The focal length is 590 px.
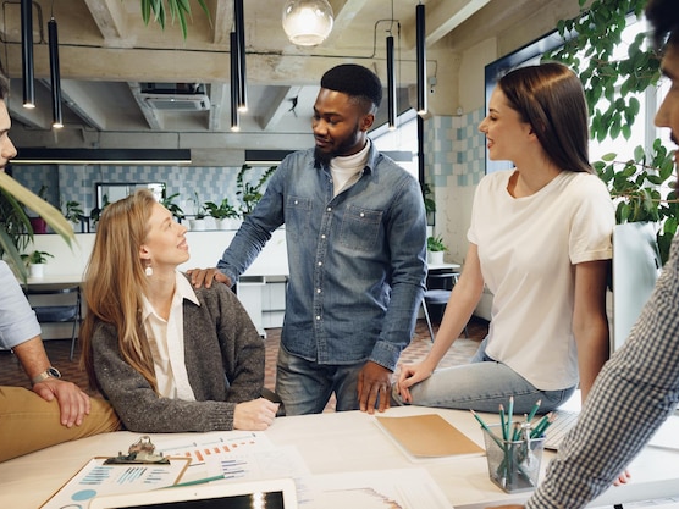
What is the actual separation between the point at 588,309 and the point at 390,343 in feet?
2.25

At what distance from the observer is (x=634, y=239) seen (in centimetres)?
140

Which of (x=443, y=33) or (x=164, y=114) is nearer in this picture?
(x=443, y=33)

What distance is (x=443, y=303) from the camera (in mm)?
6424

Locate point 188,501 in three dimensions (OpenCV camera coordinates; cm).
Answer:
(-25, 41, 98)

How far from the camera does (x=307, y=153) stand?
7.58 feet

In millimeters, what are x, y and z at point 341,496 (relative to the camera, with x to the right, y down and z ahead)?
(3, 461, 1116)

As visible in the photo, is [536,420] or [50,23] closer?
[536,420]

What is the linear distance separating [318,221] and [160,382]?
0.80m

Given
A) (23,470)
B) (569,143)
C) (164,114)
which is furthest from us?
(164,114)

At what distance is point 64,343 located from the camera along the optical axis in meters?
6.96

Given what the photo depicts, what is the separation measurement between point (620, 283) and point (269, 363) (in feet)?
15.7

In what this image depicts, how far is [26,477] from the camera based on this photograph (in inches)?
48.2

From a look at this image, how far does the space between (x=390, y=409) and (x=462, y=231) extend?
259 inches

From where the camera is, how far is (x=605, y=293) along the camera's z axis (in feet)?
4.67

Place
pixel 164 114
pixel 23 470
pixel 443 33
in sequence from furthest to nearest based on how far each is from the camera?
pixel 164 114
pixel 443 33
pixel 23 470

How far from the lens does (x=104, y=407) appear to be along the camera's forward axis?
1516 millimetres

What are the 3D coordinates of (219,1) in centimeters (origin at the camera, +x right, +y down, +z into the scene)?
(-115, -242, 560)

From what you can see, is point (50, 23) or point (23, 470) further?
point (50, 23)

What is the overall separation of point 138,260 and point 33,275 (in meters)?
5.51

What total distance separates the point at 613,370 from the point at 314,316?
4.35 feet

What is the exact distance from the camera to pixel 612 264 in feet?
4.54

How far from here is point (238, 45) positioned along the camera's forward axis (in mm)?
4068
